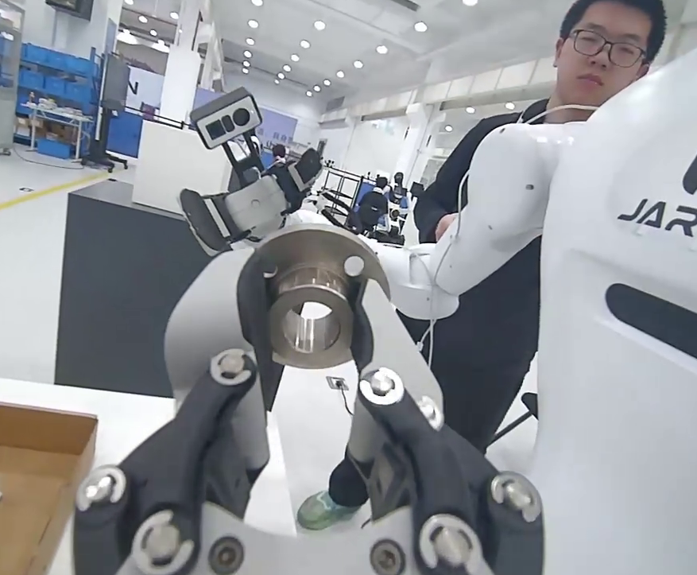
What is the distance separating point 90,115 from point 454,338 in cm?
610.9

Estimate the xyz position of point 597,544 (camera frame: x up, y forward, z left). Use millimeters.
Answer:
(-172, 257, -167)

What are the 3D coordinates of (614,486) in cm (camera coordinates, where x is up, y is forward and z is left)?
(-12.3, 24.2, -16.6)

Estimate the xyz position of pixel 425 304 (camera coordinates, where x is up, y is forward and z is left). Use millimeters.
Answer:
(-29, 645, -126)

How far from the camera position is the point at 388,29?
625.1cm

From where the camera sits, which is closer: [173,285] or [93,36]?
[173,285]

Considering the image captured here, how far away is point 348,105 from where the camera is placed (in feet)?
22.27

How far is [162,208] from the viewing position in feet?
3.62

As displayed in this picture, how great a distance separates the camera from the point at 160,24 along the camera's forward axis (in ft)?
19.43

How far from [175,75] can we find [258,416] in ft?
24.30

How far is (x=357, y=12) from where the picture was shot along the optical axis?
6.04 meters

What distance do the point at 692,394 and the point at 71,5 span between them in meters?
6.14

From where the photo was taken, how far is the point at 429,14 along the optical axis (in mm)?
5545

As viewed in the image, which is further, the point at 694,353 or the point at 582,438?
the point at 582,438

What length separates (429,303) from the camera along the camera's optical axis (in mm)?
643

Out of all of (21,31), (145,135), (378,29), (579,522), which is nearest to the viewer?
(579,522)

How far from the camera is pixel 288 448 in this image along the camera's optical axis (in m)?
1.66

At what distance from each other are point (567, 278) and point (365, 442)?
22.5 centimetres

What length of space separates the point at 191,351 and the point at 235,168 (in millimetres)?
345

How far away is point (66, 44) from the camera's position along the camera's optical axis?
4.19m

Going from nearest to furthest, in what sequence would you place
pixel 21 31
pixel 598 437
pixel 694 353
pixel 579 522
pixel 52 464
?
1. pixel 694 353
2. pixel 598 437
3. pixel 579 522
4. pixel 52 464
5. pixel 21 31

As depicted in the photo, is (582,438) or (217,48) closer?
(582,438)

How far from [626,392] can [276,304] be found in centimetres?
21.7
